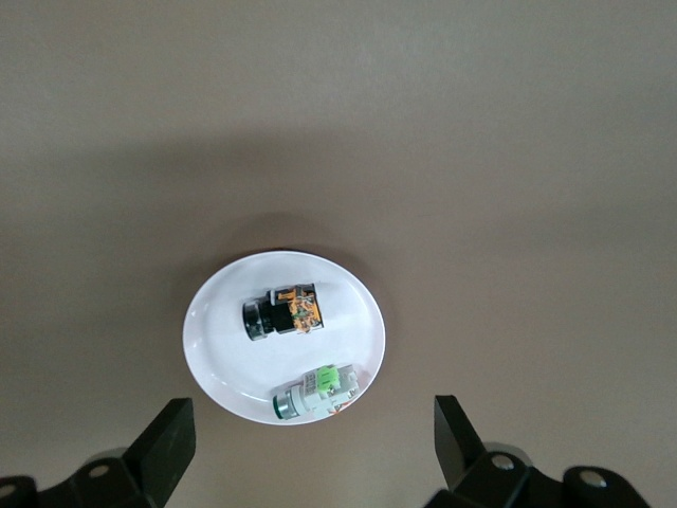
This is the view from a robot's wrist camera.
<question>Find the real distance, not the image one, between pixel (81,230) and pixel (49,468). Reply in plain English.</question>
<answer>My estimate is 0.274 m.</answer>
<question>Where along the depth axis is pixel (236,379), counting from the camera? Reply in plain English.</question>
<answer>Roughly 0.403 m.</answer>
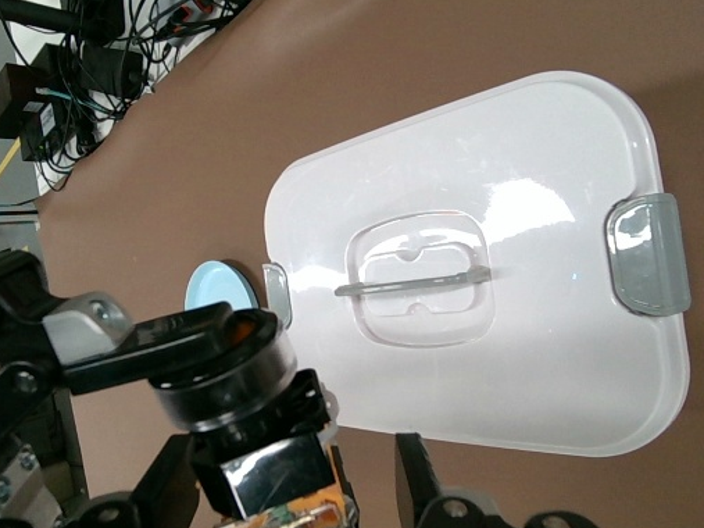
<question>Find the real distance, not the image one, between pixel (468,518) and pixel (61,341). Reply in plain English.</question>
<answer>My estimate is 0.098 m.</answer>
<question>Where along the depth axis is pixel (508,14), counting from the camera? Reply in plain English.</question>
<answer>Roughly 0.493 m.</answer>
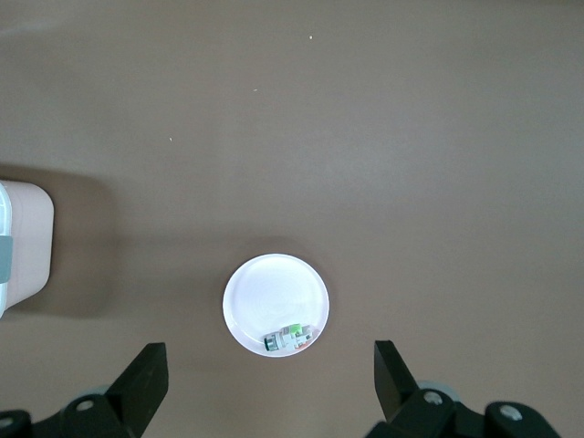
<question>Find the real distance, not the image one, between pixel (121,162) and pixel (313,197). Reply in plain English.</question>
<answer>My estimate is 0.337 m.</answer>
<question>Where along the depth axis is pixel (178,24), counting from the camera? Reply in plain English.</question>
<answer>Roughly 0.591 m.</answer>
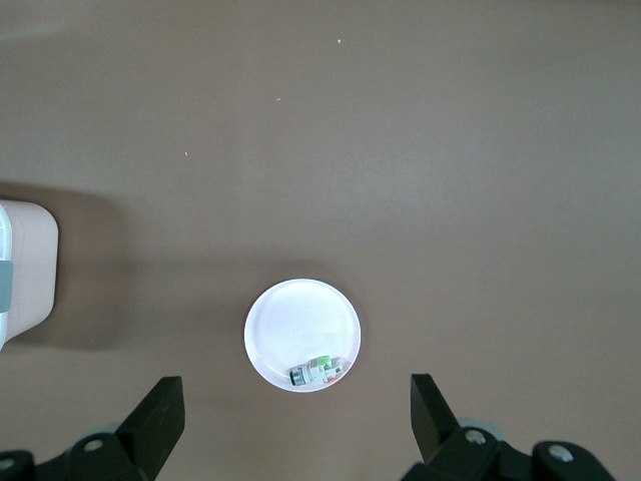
<question>Find the real distance, not the image one, between pixel (310,407) and pixel (47,396). Reply in plain English.</question>
<answer>My estimate is 0.435 m.</answer>
<question>Where along the depth axis is pixel (380,379), counting from the camera? Reply in plain English.</question>
<answer>Roughly 0.636 m.</answer>
